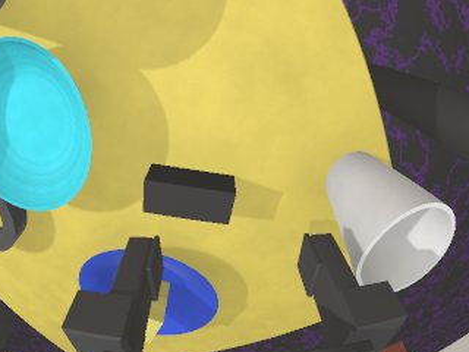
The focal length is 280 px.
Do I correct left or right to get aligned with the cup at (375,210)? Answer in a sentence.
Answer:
In the photo, the cup at (375,210) is found to the right of the gripper.
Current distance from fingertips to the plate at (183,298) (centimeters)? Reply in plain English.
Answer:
Straight-line range from the fingertips to the plate at (183,298): 16.2 centimeters.
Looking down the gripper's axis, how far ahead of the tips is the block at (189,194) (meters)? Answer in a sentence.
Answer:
Looking down the gripper's axis, the fingertips are behind the block at (189,194) by 0.052 meters.
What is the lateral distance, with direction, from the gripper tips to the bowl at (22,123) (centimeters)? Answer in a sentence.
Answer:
Compared with the fingertips, the bowl at (22,123) sits off to the side by 16.1 centimeters to the left.
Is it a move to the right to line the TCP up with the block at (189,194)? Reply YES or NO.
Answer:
NO.
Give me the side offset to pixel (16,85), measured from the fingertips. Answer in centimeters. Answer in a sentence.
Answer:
The left/right gap between the gripper fingers and pixel (16,85) measures 16.0 centimeters to the left.
